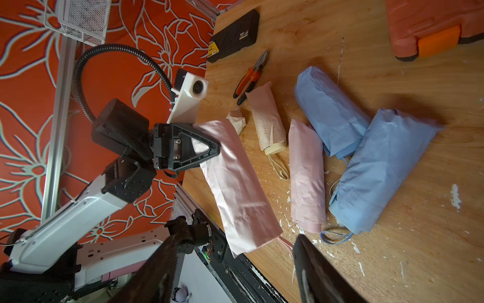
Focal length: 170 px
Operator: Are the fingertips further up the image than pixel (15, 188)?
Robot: No.
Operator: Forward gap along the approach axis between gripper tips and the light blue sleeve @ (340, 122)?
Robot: Around 8.4in forward.
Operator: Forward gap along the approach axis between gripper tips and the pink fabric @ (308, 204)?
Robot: Around 6.5in forward.
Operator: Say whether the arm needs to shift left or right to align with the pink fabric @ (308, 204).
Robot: It's right for the pink fabric @ (308, 204).
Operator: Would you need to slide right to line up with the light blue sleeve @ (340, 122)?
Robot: yes
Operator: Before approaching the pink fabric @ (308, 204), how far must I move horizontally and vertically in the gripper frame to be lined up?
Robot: Go 4.9in right and 5.2in down.
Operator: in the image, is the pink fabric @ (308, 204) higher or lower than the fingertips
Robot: The pink fabric @ (308, 204) is higher in the image.
